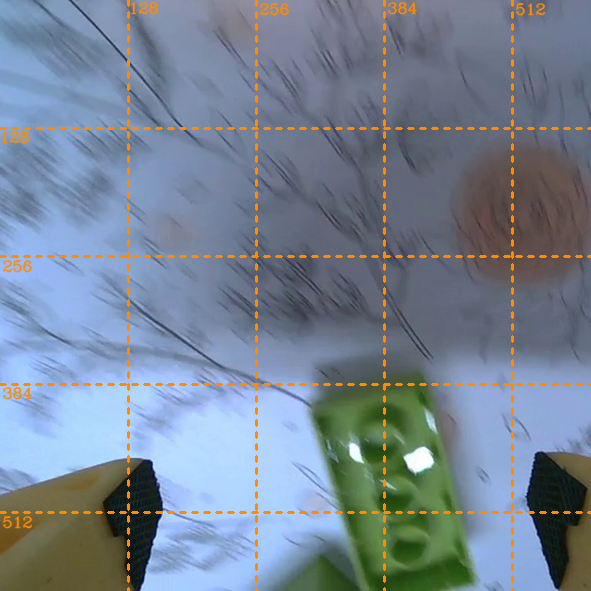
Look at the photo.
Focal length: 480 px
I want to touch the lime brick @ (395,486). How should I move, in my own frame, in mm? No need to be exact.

Right: 15 mm / down: 33 mm / forward: 28 mm.

